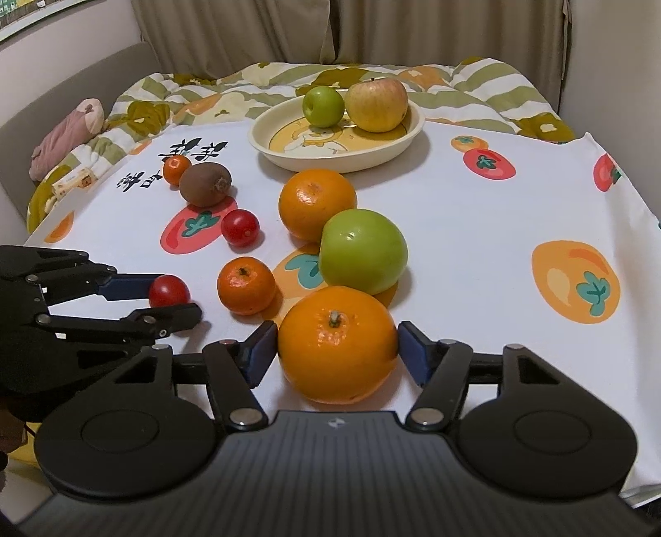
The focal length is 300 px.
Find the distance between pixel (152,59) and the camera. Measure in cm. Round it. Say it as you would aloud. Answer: One hundred twenty-seven centimetres.
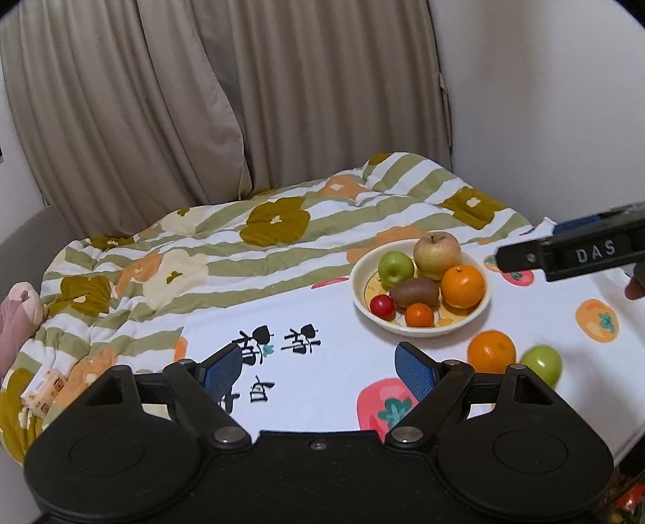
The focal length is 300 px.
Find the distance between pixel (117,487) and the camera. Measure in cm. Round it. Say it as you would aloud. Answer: Four centimetres.
